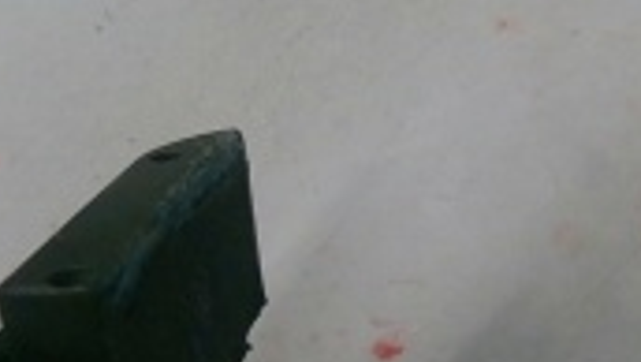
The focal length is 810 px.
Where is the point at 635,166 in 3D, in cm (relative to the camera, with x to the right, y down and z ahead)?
(5.1, -0.3, 12.5)

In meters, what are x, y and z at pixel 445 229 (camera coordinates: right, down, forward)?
(0.021, 0.008, 0.133)

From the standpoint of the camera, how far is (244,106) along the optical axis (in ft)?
0.540

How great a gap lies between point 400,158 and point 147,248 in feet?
0.220

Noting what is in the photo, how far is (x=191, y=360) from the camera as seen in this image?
0.093m

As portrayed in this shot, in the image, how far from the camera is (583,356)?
0.369ft

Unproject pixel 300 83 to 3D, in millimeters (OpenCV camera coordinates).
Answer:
(-3, -19, 162)

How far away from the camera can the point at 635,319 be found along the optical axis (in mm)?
112

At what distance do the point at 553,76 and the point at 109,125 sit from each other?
0.295ft

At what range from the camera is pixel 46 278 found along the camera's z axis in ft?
0.267

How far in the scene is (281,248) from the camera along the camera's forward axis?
0.144 meters

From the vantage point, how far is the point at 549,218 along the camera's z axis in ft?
0.414

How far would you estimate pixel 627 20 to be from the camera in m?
0.140

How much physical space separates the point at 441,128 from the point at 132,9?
84mm

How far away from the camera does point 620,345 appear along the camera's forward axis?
0.364 ft

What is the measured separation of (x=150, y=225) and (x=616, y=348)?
2.62 inches

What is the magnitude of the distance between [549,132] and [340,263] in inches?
1.64
